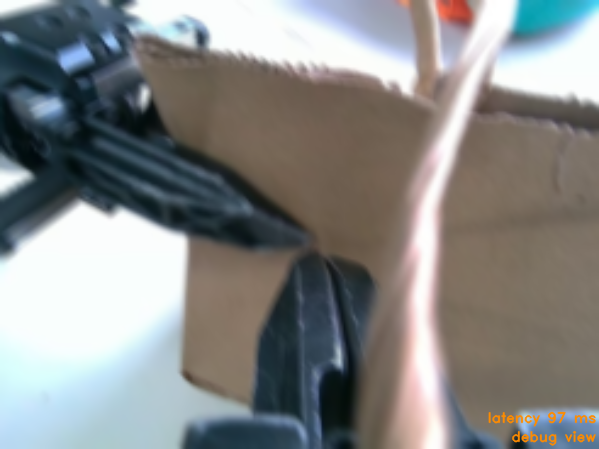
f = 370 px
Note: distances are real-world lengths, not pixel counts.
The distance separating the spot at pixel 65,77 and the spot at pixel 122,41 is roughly 23 mm.
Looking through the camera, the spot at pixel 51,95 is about 107 mm away.
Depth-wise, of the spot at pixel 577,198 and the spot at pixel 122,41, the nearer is the spot at pixel 577,198.
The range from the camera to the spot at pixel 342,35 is 326 mm.
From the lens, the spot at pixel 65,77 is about 104 mm away.
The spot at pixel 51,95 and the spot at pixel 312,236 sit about 87 mm from each other.
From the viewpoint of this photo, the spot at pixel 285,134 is 92 mm away.
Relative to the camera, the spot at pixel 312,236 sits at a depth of 108 mm.
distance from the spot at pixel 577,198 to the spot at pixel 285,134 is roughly 64 mm
